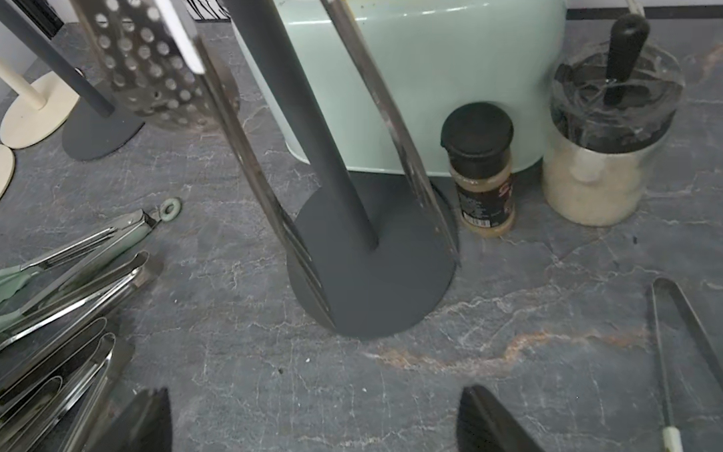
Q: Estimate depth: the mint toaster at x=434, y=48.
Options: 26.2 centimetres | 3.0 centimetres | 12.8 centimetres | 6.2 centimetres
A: 26.2 centimetres
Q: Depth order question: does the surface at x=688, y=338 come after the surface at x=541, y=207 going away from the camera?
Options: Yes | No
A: No
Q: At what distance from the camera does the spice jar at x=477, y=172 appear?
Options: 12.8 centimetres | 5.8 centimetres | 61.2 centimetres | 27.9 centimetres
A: 27.9 centimetres
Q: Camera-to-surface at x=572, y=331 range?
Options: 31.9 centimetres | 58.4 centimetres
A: 31.9 centimetres
